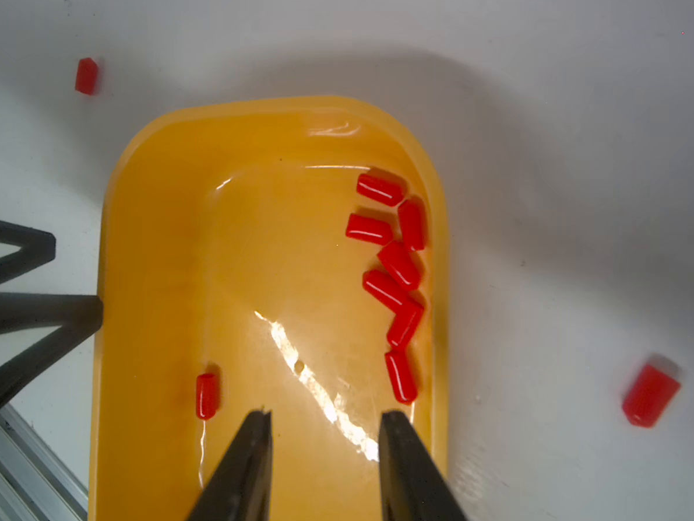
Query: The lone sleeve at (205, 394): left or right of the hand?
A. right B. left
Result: B
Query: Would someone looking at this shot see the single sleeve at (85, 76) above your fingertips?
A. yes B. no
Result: A
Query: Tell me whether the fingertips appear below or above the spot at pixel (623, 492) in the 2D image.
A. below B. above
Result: B
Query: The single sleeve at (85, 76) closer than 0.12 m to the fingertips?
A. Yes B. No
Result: B
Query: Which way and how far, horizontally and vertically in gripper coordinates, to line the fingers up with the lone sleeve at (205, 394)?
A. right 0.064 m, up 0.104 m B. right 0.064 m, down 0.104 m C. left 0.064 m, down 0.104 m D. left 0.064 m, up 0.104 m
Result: C
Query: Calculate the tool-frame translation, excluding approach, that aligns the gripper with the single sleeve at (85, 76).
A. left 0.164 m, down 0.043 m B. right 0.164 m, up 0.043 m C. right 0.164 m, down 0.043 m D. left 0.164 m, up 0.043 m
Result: D
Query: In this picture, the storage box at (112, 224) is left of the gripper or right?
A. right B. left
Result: B
